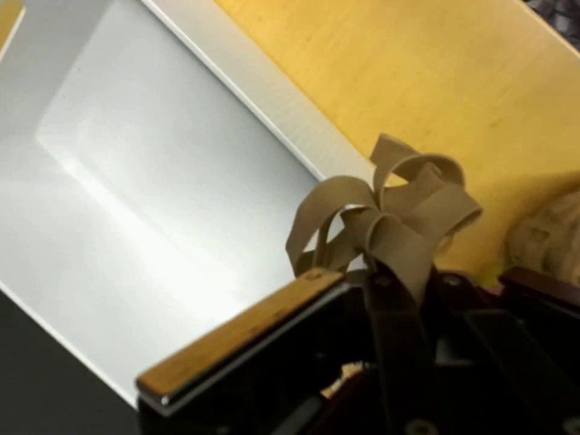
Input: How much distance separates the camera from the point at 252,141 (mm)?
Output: 471 millimetres
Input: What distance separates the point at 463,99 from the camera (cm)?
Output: 40.0 centimetres
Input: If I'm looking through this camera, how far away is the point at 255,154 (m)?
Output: 0.476 metres
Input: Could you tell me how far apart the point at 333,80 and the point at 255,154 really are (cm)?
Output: 11.3 centimetres
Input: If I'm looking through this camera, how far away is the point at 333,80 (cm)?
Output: 42.9 centimetres
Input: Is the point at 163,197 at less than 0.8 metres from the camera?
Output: Yes
